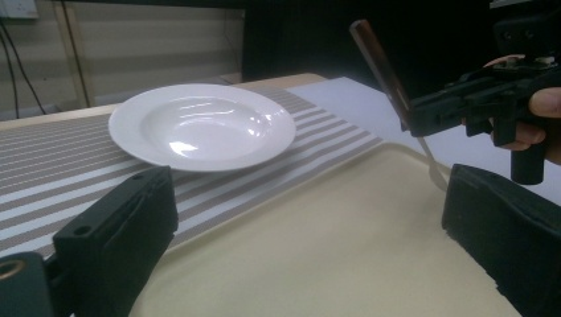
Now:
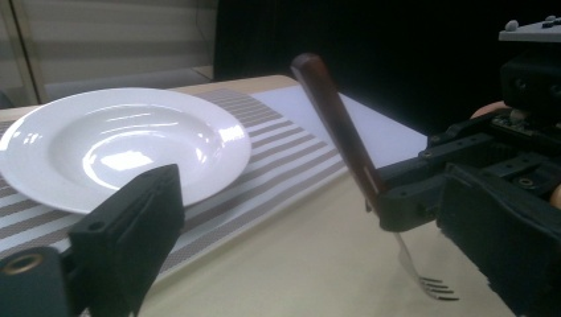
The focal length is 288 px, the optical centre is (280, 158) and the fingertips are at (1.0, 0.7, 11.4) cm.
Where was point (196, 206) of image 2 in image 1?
[254, 172]
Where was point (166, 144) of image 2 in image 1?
[224, 127]
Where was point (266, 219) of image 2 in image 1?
[313, 180]
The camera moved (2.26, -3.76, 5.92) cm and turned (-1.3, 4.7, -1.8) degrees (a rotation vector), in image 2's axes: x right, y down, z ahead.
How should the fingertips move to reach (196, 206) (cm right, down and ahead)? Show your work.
Same point in image 1: (254, 172)
Lens distortion: small
Without the rotation = (254, 172) rotated by (1.3, -4.7, 1.8) degrees = (230, 164)
Disparity in y = 164 − 206 = -42 px
Pixels from centre = 164 − 158 = 6 px
Depth = (focal length × move down − pixels from centre × move ahead) / disparity = (288 × (-3.76) − 6 × 5.92) / (-42) = (-1082.88 − 35.52) / (-42) = -1118.4 / (-42) = 26.6 cm
Right of the camera = (x − centre x) × depth / focal length = (196 − 280) × 26.6 / 288 = -7.8 cm
Down from the camera = (y − centre y) × depth / focal length = (206 − 158) × 26.6 / 288 = 4.4 cm
Offset = (right, down, depth) − fingertips = (-7.8, 4.4, 26.6) − (1.0, 0.7, 11.4) = (-8.8, 3.7, 15.2) cm
Is that point where the fingertips would close? no
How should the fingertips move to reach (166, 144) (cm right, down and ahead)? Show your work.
Same point in image 1: (224, 127)
Lens distortion: small
Without the rotation = (224, 127) rotated by (1.3, -4.7, 1.8) degrees = (200, 118)
Disparity in x = 200 − 166 = 34 px
Pixels from centre = 200 − 280 = -80 px
Depth = (focal length × move right − pixels from centre × move ahead) / disparity = (288 × 2.26 − (-80) × 5.92) / 34 = (650.88 − (-473.6)) / 34 = 1124.48 / 34 = 33.1 cm
Right of the camera ≈ -13.3 cm
Down from the camera ≈ -1.6 cm
Offset = (right, down, depth) − fingertips = (-13.3, -1.6, 33.1) − (1.0, 0.7, 11.4) = (-14.3, -2.3, 21.7) cm
Is that point where the fingertips would close? no
